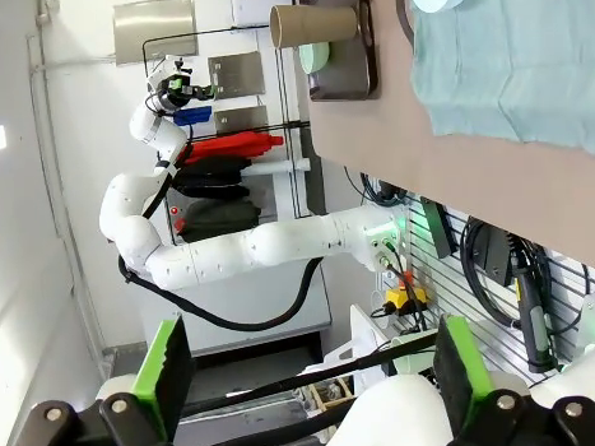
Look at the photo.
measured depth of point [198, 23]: 4.16 m.
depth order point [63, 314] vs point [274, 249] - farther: Point [63, 314].
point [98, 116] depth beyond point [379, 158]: 3.31 m.
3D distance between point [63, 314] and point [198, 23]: 3.04 m.
